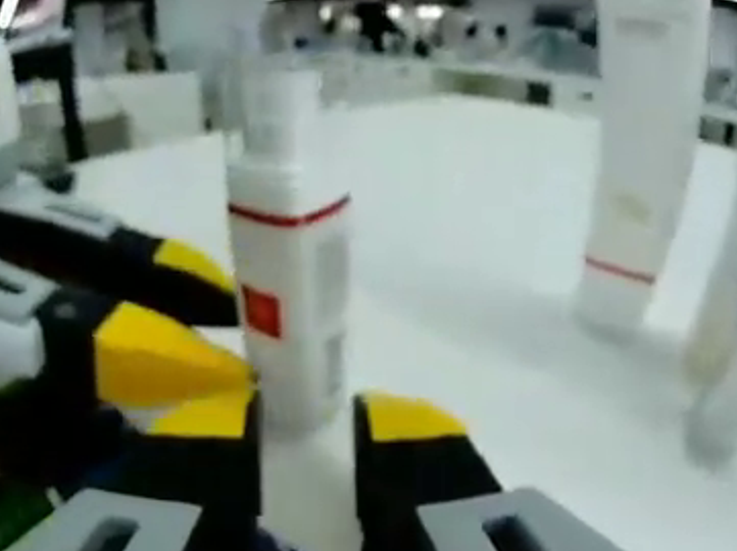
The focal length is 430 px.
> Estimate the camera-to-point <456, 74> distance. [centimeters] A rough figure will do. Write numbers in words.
two hundred fifty-one centimetres
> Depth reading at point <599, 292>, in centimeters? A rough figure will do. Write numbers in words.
nineteen centimetres
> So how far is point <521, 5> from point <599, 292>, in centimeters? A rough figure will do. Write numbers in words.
five hundred thirty-seven centimetres
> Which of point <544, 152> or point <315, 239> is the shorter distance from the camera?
point <315, 239>
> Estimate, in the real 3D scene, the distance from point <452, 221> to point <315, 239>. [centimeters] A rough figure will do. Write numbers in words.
twenty-four centimetres
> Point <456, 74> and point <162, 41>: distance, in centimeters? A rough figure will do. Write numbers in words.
three hundred twenty-one centimetres
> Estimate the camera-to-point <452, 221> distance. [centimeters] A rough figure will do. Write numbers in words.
thirty-three centimetres
